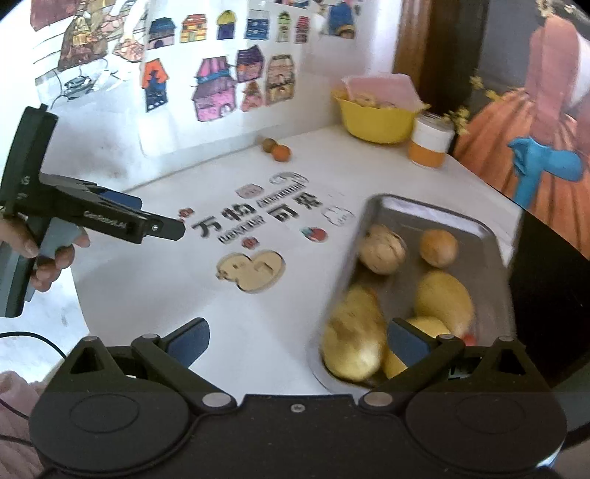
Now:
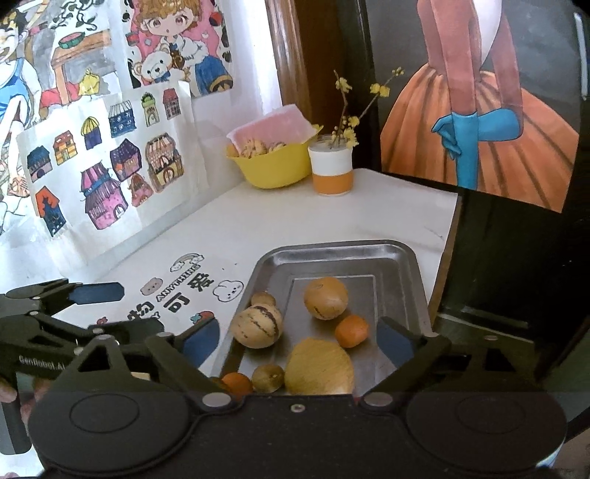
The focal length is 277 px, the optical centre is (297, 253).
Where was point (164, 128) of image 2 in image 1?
[290, 50]
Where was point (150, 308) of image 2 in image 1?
[251, 211]
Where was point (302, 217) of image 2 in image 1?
[399, 175]
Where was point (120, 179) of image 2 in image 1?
[238, 80]
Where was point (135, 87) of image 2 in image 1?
[277, 2]
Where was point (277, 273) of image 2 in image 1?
[384, 215]
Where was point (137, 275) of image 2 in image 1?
[230, 176]
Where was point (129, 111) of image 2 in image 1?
[266, 21]
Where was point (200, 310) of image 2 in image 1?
[310, 225]
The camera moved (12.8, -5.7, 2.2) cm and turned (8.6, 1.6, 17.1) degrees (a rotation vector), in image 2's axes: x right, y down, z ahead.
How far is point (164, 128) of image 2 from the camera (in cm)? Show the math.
Match in image 1: (290, 50)
Lens distortion: too large to triangulate
Depth by eye ≈ 45.2 cm
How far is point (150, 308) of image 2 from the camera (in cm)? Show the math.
Match in image 1: (251, 211)
Lens distortion: too large to triangulate
Depth by eye ≈ 34.1 cm
